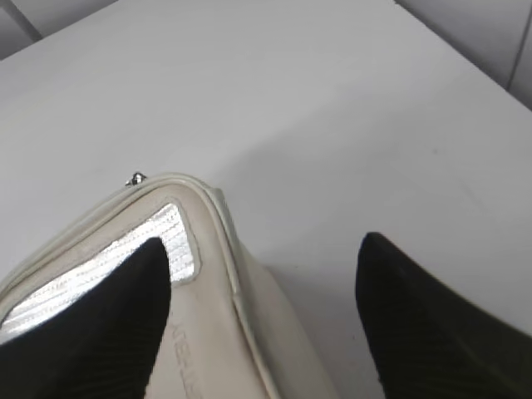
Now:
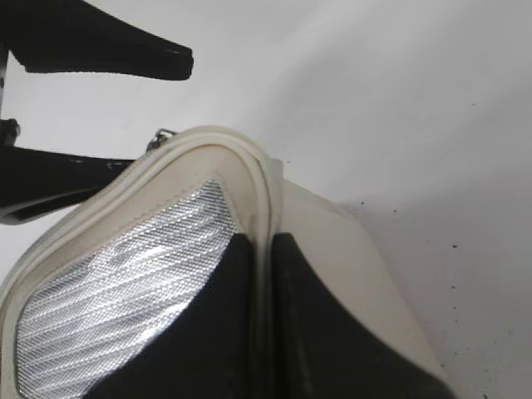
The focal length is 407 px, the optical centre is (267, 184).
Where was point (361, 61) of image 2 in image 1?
[301, 151]
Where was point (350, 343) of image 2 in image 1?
on the gripper
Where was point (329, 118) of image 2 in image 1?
[272, 188]
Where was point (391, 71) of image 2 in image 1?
[322, 162]
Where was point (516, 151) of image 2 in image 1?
[400, 231]
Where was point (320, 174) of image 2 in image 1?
[259, 230]
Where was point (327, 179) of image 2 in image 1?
[263, 234]
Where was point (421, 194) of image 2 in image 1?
[334, 254]
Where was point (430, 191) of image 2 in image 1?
[340, 252]
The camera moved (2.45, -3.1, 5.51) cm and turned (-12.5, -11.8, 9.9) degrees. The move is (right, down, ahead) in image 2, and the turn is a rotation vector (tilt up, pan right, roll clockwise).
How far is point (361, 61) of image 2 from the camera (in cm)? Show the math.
Match in image 1: (301, 151)
Lens distortion: small
With the camera's turn undone = (301, 151) rotated by (12.5, 11.8, -9.9) degrees = (377, 42)
Shift in y = 42 - 61 = -19 px
Pixels from centre = 42 - 184 = -142 px
Depth = (focal length * move down - pixels from centre * move ahead) / shift = (407 * (-3.1) - (-142) * 5.51) / (-19) = (-1261.7 - (-782.42)) / (-19) = -479.28 / (-19) = 25.2 cm
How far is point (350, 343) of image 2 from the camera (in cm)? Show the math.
Match in image 1: it moves with the camera, so can't triangulate
Estimated depth: about 6.8 cm
